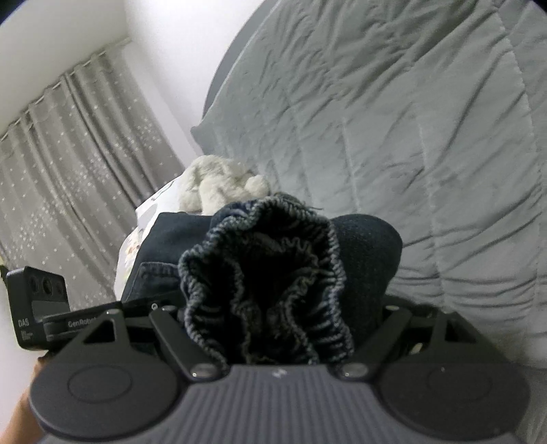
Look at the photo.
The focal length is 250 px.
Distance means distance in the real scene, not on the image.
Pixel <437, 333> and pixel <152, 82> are 291.6 cm apart.
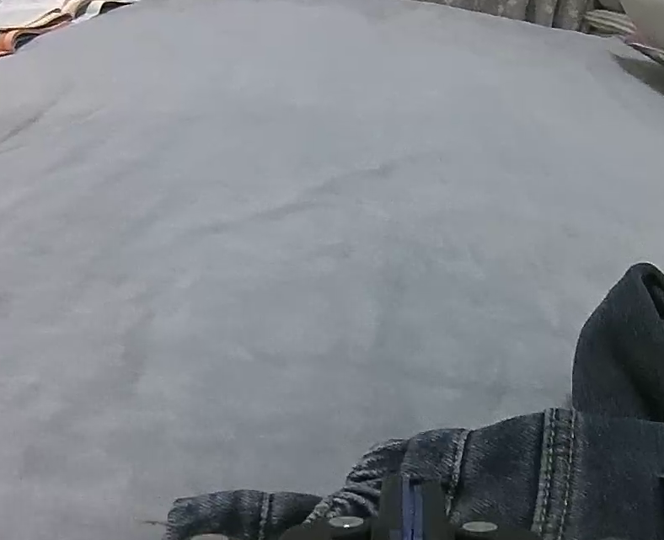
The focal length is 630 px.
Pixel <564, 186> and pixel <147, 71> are 48.9 cm apart.
